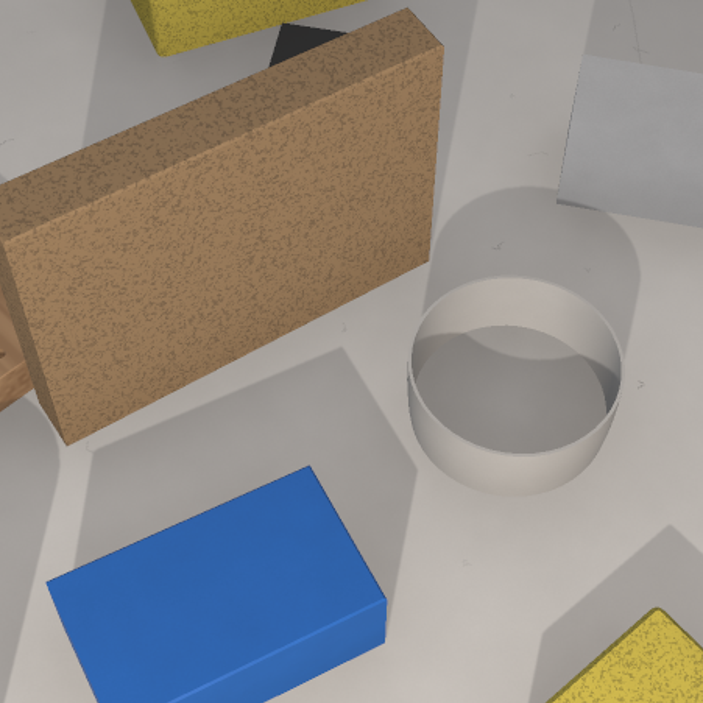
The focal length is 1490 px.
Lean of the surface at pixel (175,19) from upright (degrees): 0
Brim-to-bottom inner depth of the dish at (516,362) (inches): 1.2
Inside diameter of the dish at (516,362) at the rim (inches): 3.0
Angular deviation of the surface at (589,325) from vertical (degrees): 1
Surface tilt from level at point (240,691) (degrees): 90
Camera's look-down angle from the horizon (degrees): 56
